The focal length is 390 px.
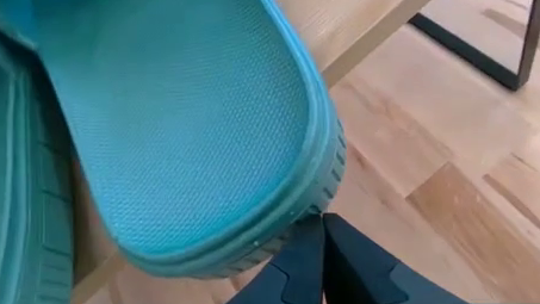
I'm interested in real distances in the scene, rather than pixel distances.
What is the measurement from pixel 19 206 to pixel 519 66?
272mm

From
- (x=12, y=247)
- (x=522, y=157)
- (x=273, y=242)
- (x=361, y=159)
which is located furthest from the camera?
(x=361, y=159)

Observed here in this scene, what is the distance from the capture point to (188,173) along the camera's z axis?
11.5 cm

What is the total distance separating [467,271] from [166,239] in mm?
189

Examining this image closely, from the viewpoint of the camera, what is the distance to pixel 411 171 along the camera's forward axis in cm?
25.8

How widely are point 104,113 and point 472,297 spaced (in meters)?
0.213

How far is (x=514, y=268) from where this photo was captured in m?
0.210

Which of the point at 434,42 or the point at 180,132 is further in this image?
the point at 434,42

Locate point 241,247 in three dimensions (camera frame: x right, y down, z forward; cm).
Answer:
(-0.7, 2.5, 10.3)

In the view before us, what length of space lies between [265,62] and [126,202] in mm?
60

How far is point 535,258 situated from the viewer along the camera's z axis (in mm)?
208

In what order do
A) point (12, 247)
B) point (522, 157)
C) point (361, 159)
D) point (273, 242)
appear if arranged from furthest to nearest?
point (361, 159), point (522, 157), point (12, 247), point (273, 242)

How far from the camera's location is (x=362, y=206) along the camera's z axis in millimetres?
262

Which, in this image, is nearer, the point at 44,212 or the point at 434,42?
the point at 44,212

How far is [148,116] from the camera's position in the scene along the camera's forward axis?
0.131 m

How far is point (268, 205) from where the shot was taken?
101 mm

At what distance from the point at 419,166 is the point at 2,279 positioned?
23.0 cm

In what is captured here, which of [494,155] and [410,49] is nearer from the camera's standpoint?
[494,155]

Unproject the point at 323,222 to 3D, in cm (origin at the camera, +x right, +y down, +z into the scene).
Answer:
(1.4, 1.8, 9.6)

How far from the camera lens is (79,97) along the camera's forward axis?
146 millimetres

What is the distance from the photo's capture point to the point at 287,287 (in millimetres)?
63

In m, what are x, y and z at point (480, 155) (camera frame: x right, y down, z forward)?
(0.136, 0.002, 0.242)

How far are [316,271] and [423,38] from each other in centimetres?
27.3
